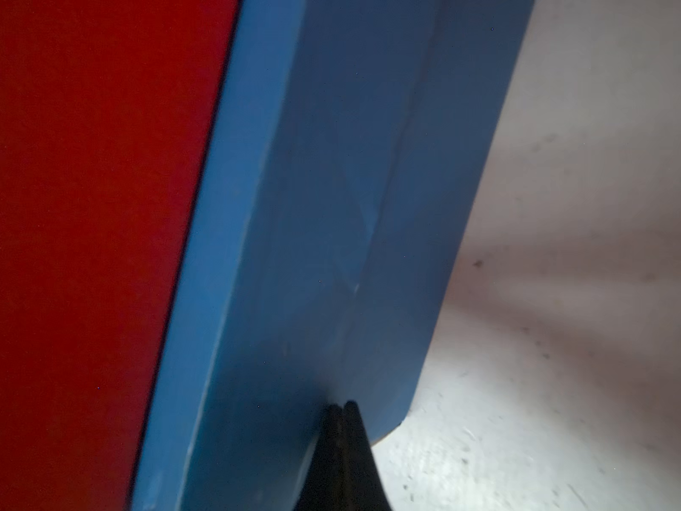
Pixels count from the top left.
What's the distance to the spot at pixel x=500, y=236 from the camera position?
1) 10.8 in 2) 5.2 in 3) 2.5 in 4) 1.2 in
2
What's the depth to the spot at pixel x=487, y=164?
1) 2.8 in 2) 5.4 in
2
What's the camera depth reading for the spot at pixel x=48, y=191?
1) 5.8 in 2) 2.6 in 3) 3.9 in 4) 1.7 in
4
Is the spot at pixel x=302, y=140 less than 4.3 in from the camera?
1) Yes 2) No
1
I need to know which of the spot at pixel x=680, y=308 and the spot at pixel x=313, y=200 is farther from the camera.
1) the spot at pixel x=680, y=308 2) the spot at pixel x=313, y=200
1
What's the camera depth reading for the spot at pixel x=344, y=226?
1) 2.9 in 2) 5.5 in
1
